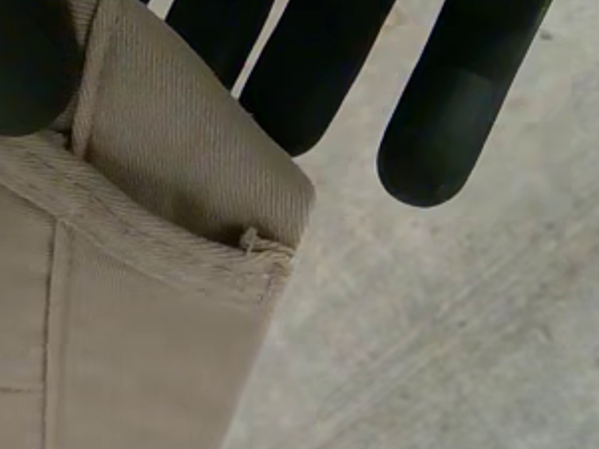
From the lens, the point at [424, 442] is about 63.9 centimetres away.
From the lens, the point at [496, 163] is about 67.5 centimetres away.
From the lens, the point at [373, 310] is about 67.9 centimetres away.
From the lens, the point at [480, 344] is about 64.3 centimetres away.
